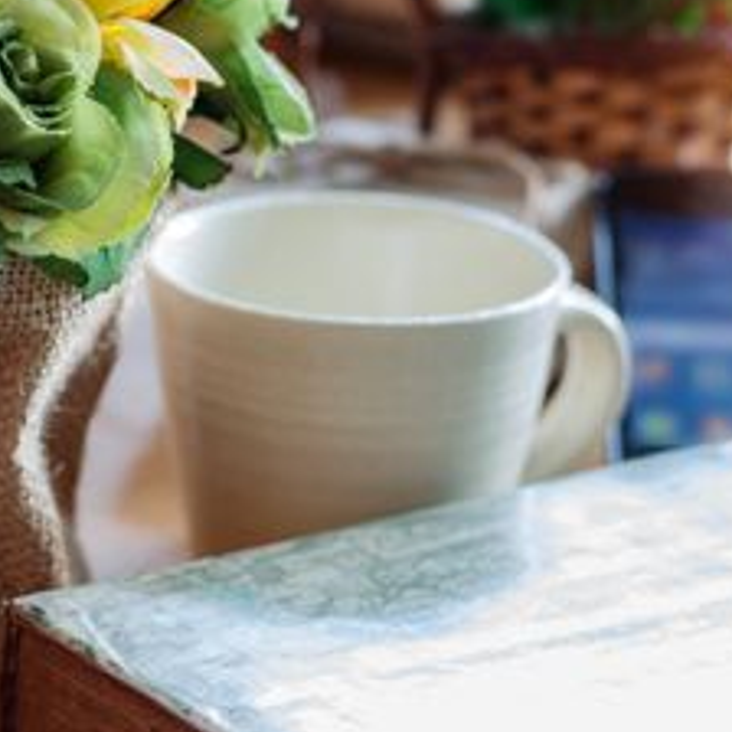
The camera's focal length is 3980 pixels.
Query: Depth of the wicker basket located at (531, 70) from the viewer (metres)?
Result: 1.097
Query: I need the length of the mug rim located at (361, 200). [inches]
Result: 3.8
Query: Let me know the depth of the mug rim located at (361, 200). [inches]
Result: 37.1
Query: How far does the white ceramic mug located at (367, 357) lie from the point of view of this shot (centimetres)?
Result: 85.6
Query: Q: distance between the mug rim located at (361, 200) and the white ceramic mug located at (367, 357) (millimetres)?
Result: 92
